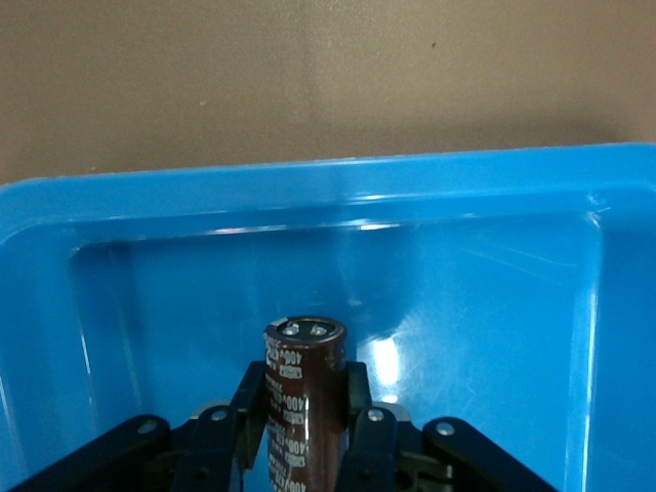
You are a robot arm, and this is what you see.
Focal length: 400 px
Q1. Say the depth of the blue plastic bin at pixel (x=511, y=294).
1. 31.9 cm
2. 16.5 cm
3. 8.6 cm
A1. 2

